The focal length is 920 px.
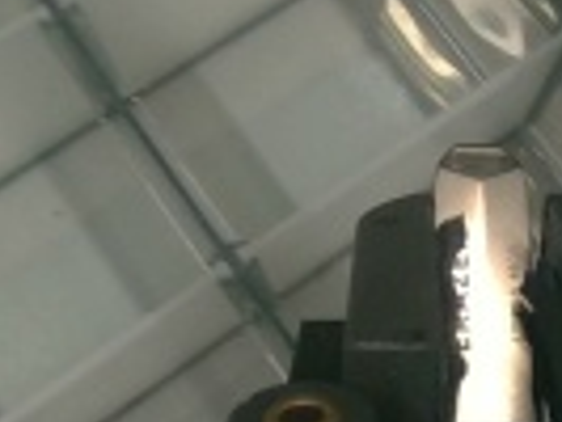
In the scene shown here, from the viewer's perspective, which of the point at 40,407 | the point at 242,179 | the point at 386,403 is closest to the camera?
the point at 386,403

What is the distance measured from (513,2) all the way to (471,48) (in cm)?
1.4

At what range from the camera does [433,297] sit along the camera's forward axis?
3.12 inches

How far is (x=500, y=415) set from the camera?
3.26 inches

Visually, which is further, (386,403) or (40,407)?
(40,407)

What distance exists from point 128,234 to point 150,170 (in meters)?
0.013

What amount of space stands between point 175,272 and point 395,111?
0.052 meters

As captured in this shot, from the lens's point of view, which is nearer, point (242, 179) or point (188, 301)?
point (188, 301)

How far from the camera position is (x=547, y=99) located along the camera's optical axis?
165 mm

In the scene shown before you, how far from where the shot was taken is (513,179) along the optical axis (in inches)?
3.68

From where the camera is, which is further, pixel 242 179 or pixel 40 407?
pixel 242 179

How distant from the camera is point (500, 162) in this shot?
95 millimetres

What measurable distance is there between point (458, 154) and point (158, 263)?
89 mm

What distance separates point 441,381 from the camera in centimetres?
7.2

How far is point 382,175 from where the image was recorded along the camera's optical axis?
139mm

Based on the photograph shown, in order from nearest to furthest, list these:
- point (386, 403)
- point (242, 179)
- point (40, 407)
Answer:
point (386, 403), point (40, 407), point (242, 179)

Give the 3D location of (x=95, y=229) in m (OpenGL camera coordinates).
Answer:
(-0.033, -0.004, -0.176)

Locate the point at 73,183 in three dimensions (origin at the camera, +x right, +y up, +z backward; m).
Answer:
(-0.037, 0.005, -0.178)

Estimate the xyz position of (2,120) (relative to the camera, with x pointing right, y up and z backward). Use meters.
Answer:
(-0.045, 0.015, -0.160)

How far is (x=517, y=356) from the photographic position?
85mm

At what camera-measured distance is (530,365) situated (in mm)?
85

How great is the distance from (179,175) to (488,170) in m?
0.090

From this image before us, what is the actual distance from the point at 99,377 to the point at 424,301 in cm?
7.1
